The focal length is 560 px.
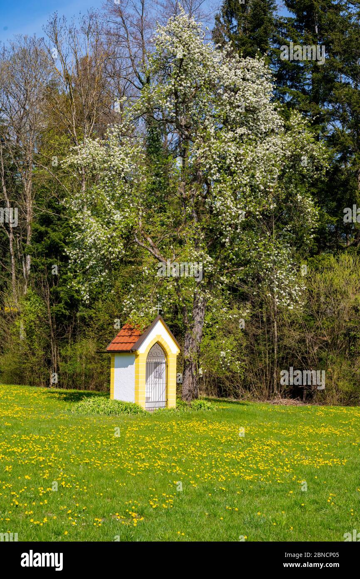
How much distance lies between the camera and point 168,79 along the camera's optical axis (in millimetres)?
22391

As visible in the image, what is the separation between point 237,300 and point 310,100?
13.6 metres

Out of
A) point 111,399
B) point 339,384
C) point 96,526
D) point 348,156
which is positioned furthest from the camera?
point 348,156

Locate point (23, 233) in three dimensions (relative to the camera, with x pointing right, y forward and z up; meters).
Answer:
(-11.23, 40.03, 4.05)

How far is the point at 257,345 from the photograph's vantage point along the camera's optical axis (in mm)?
29906

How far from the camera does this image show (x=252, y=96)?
22.6 meters

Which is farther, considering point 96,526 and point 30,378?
point 30,378

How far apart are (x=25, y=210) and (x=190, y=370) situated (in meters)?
21.0

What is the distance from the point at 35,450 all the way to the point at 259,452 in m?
5.44

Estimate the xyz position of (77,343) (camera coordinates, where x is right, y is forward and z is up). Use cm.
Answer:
(-601, 3253, -317)

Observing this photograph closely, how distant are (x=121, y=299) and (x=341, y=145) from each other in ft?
50.2

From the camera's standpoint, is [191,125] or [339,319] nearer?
[191,125]

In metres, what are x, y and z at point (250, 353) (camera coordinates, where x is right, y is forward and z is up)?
(3.87, 30.39, -3.46)

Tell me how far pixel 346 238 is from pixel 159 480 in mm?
27133

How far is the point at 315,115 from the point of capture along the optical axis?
33844 mm

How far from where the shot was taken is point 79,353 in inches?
1265

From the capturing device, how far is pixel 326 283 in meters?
28.8

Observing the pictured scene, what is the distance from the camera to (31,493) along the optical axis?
932 cm

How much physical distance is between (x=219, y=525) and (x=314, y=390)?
21809 millimetres

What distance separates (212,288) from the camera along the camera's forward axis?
76.7ft

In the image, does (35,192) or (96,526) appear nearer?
(96,526)

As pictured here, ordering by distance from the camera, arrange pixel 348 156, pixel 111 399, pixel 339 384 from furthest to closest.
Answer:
1. pixel 348 156
2. pixel 339 384
3. pixel 111 399

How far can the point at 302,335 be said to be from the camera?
94.6 feet
